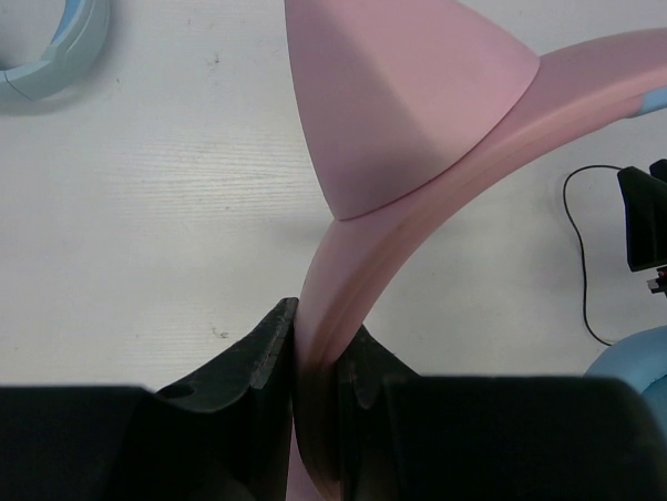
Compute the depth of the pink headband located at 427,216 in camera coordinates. Maybe 8.5 cm.
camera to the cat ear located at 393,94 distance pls It's 8.5 cm away.
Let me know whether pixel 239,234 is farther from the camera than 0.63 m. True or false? false
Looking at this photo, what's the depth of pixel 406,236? Depth: 8.8 cm.
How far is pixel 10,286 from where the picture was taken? Approximately 41.2 cm.
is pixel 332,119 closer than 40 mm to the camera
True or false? false
